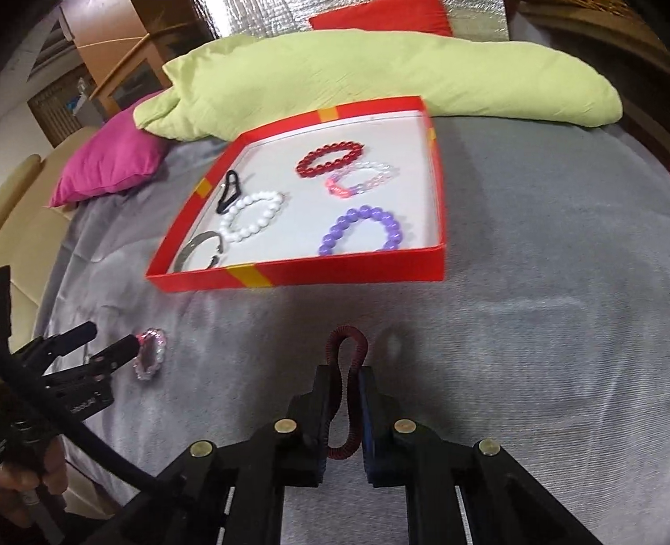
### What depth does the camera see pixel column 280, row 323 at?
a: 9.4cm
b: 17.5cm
b

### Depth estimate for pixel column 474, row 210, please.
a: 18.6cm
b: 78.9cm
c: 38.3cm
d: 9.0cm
a

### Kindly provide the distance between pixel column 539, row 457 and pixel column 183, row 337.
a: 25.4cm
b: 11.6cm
a

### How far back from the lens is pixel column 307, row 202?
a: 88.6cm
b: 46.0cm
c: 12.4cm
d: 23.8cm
d

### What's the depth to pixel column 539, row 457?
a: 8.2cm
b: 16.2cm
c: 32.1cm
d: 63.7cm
a

